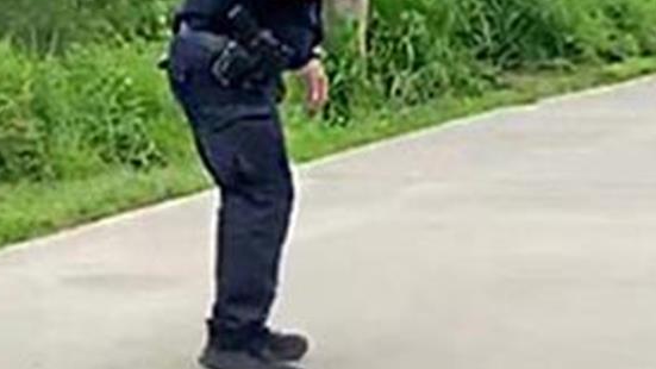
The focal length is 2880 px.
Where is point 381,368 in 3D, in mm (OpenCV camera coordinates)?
(151, 519, 8145)

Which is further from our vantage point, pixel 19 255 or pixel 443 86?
pixel 443 86

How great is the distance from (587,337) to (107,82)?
17.1 ft

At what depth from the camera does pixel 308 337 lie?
28.1 feet

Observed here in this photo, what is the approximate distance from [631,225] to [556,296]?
1.69 m

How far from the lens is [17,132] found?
40.8ft

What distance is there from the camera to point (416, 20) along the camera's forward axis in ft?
50.8

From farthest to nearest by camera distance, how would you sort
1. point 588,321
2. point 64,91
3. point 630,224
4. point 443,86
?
1. point 443,86
2. point 64,91
3. point 630,224
4. point 588,321

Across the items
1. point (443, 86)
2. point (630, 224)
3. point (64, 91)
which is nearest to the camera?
point (630, 224)

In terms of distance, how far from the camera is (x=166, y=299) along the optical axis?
9.32m

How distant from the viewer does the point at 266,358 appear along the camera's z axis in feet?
26.0

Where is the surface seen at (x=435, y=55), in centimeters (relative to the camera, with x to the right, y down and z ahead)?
(57, -69, 1538)

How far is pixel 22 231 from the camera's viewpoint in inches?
425

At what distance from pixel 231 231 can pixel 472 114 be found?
22.2 feet

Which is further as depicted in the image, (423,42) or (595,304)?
(423,42)

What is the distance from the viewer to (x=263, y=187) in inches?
310

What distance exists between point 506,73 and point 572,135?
2487 millimetres

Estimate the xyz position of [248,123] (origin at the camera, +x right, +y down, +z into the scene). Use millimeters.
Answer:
(-217, -167, 7841)

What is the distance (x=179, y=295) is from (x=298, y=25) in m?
1.74

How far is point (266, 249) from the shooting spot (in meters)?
7.89

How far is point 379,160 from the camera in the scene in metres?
12.8

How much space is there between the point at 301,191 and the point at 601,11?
19.6 feet

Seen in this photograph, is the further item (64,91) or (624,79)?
(624,79)
